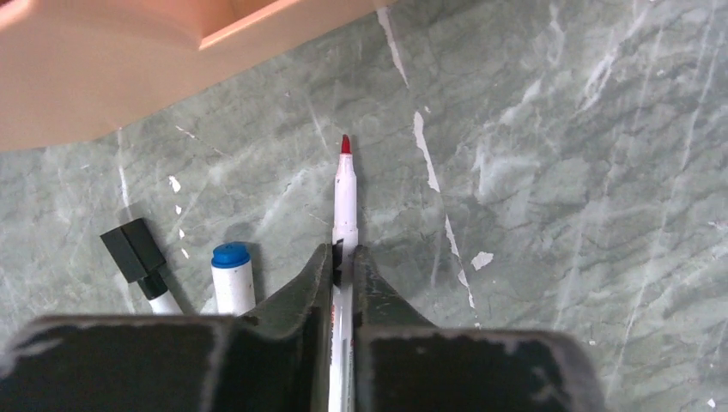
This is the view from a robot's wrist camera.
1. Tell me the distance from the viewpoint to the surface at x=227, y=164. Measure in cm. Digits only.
14.8
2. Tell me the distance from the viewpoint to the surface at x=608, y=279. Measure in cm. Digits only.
14.6
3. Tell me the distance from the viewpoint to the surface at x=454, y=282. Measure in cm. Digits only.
15.2
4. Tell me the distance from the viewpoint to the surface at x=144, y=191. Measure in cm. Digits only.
15.4
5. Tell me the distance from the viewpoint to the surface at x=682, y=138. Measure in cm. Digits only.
12.9
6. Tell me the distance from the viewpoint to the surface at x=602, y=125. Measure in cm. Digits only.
13.0
